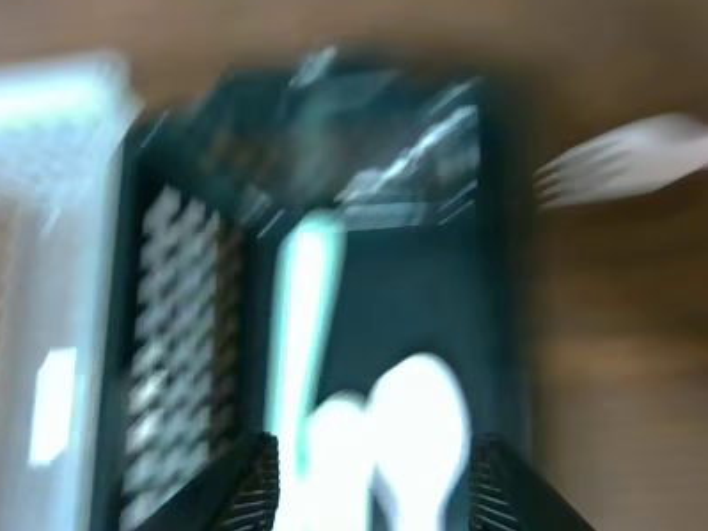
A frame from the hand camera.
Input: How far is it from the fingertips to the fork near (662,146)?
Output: roughly 20.1 cm
